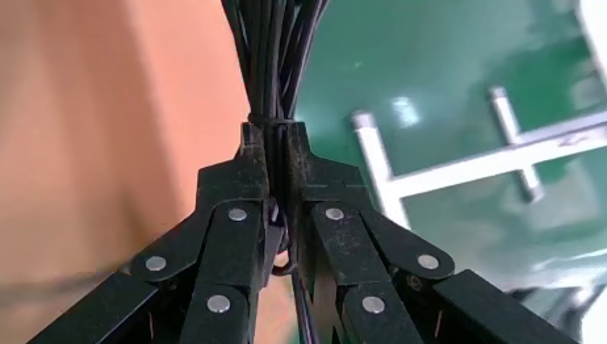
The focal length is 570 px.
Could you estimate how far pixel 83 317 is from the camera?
0.085m

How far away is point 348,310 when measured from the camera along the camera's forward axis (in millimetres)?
87

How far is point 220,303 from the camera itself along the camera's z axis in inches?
3.50

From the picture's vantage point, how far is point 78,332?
82 millimetres

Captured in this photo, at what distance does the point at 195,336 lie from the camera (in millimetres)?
82

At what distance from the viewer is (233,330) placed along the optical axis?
3.31 inches

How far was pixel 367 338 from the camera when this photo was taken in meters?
0.082

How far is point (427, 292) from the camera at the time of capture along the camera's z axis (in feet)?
0.324
